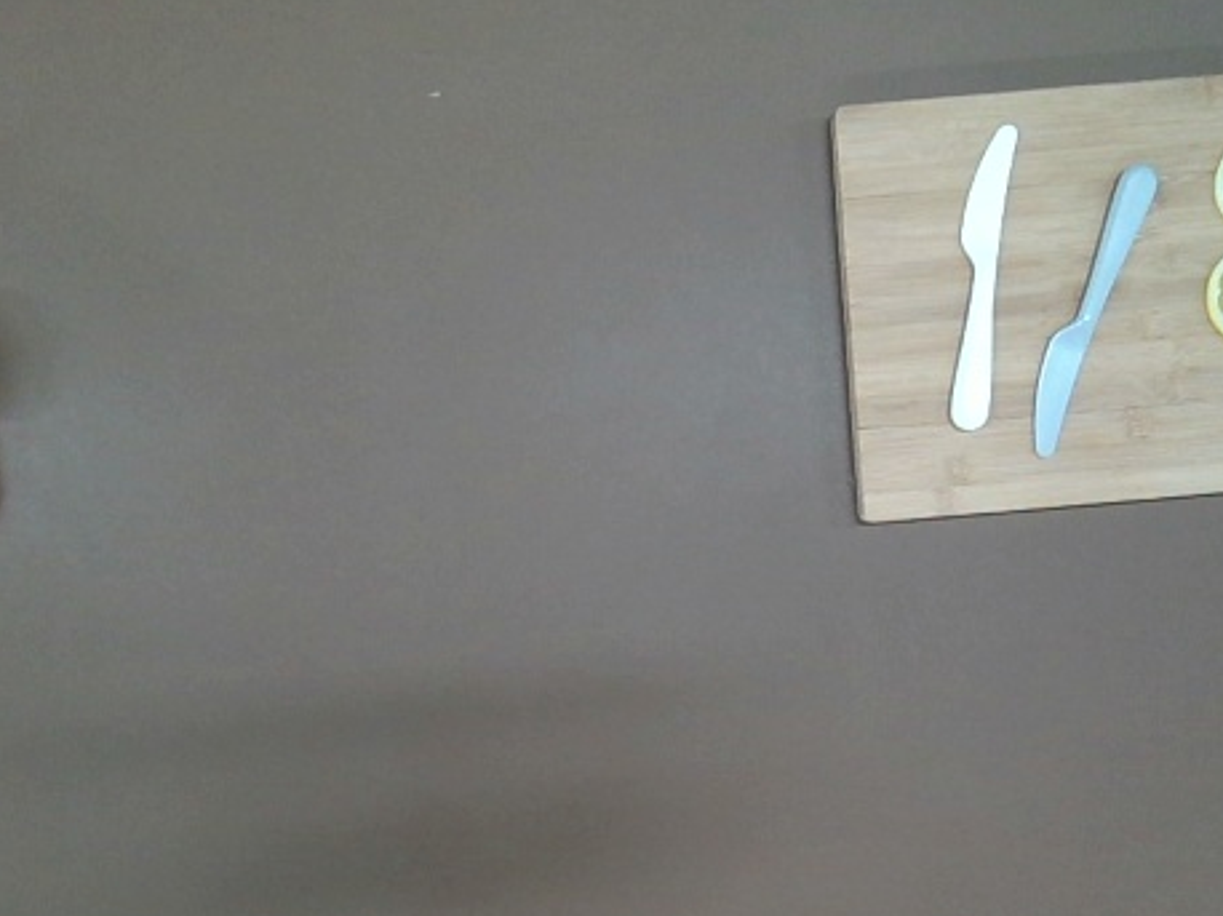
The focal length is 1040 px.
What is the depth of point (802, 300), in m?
0.610
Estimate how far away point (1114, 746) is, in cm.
64.1
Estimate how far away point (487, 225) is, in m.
0.603
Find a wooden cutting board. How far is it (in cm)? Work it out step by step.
Location: (1184, 409)
Edge pixels: (1113, 87), (1146, 496)
Size in the image = √((1146 - 1113)² + (496 - 87)²) = 410 px
True size ≈ 23.6 cm
Distance = focal length × true size / size in the image = 1040 × 23.6 / 410 = 59.9 cm
